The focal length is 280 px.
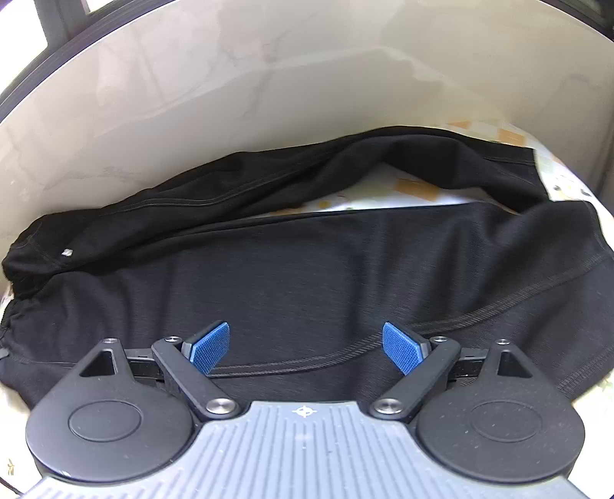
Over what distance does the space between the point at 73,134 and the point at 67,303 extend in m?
0.252

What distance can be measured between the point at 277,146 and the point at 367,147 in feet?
0.522

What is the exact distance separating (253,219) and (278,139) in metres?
0.177

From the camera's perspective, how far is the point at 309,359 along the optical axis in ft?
0.671

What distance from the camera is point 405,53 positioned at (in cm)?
32.3

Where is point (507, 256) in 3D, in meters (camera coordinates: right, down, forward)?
(0.179, 0.004, 0.203)

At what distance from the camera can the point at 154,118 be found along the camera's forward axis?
1.116 feet

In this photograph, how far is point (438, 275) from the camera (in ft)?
0.694

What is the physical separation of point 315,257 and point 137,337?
18.9 cm

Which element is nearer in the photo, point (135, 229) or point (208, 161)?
point (135, 229)

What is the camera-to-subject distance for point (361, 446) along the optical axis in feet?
0.140

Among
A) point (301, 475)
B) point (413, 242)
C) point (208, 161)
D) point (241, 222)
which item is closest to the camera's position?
point (301, 475)

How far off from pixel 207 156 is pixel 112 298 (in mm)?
249

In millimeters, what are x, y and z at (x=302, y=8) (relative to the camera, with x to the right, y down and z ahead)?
(3, -304, 264)

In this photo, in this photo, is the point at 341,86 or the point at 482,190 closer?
the point at 482,190

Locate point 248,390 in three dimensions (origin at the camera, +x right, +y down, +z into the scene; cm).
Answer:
(-3.9, 10.3, 19.6)

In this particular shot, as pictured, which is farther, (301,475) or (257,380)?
(257,380)

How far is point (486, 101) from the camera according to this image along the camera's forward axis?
15.18 inches

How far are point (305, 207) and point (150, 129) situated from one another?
26.1cm

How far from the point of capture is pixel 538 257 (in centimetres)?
20.1

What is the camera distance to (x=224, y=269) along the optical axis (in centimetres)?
27.0

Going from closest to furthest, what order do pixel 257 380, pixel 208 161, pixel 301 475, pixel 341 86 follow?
pixel 301 475 → pixel 257 380 → pixel 341 86 → pixel 208 161

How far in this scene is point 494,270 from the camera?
0.661ft
